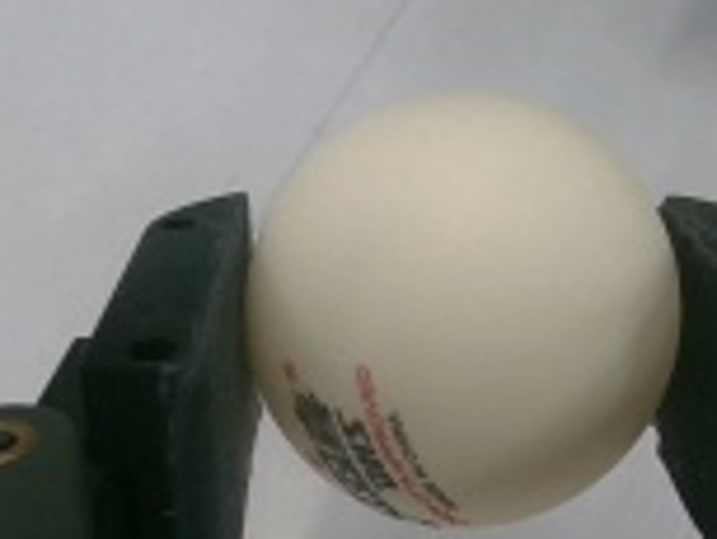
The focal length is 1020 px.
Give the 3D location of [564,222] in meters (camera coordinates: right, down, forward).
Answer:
(0.015, -0.003, 0.075)

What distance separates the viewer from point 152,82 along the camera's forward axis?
202 millimetres

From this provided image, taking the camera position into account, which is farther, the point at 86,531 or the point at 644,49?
the point at 644,49

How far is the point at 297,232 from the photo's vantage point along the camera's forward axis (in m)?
0.08

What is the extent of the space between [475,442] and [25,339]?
0.373 feet

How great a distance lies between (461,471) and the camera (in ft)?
0.24

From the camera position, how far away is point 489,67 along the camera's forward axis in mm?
218

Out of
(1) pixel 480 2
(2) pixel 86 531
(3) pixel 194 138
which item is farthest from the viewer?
(1) pixel 480 2

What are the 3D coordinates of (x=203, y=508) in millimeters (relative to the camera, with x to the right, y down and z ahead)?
(-12, 19, 79)

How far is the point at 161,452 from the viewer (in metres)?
0.08

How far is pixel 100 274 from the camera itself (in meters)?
0.18

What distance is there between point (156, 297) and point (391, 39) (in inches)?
5.65

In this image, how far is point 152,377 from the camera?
7.5cm

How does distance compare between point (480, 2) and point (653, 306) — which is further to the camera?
point (480, 2)

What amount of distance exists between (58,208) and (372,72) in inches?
2.73

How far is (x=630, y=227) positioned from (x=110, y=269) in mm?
117

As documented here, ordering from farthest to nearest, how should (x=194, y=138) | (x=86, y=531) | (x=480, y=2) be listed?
1. (x=480, y=2)
2. (x=194, y=138)
3. (x=86, y=531)

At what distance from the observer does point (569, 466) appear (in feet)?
0.25

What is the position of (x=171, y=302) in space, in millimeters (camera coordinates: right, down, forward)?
(-15, 3, 84)

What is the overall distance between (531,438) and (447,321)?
0.01 m

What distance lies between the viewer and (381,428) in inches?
2.93

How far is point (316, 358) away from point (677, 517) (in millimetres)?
114

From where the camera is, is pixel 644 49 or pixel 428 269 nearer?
pixel 428 269
